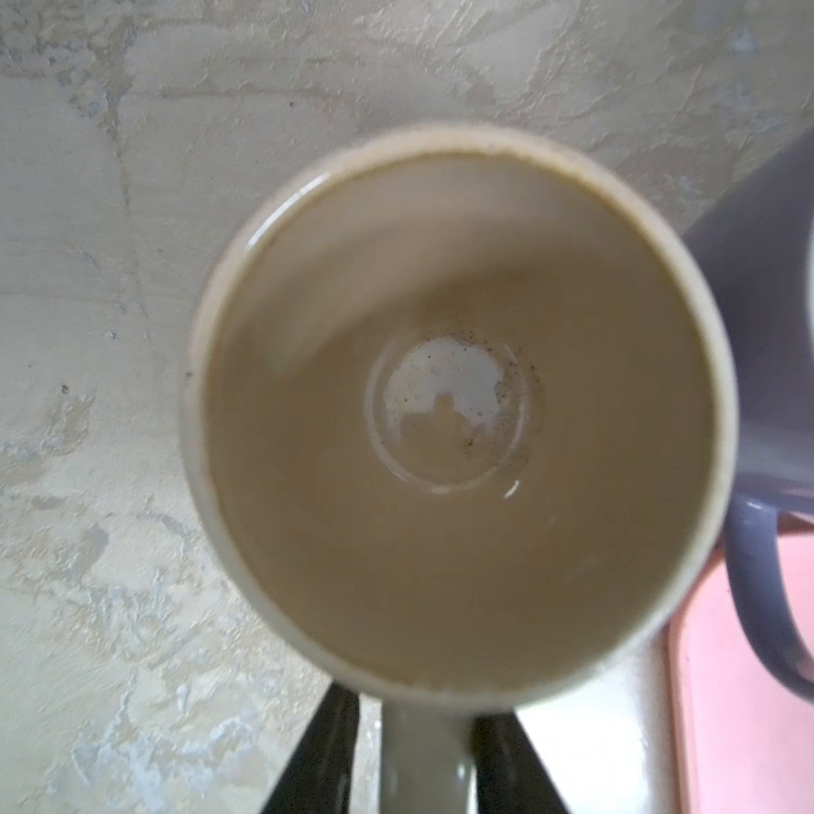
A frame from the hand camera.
(1) Would the purple mug seen at (779,439) need a longer hook than the upright beige mug seen at (452,412) to pull it in to the camera?
A: yes B: no
Solution: B
(2) If a robot used the purple mug seen at (779,439)'s position as its estimate of where the upright beige mug seen at (452,412) is, which way would that estimate be off in the image, right or left?
A: right B: left
Solution: A
(3) Were both items moved onto the same ray from the camera without changing their distances, which would be the occluded one, the purple mug seen at (779,439) or the upright beige mug seen at (452,412)?
A: the upright beige mug B: the purple mug
Solution: A
(4) Along the image's horizontal, which way should someone push the purple mug seen at (779,439) to move it toward the upright beige mug seen at (452,412), left or right?
A: right B: left
Solution: B
